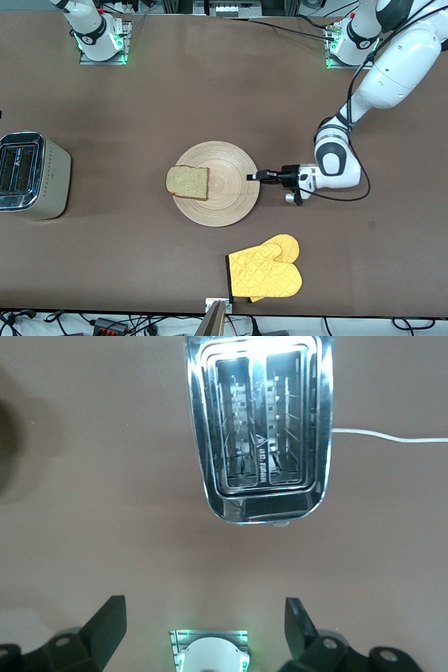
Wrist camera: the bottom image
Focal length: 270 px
The off-center distance of the toaster at (x=254, y=426) from the gripper centerline is 4 centimetres right.
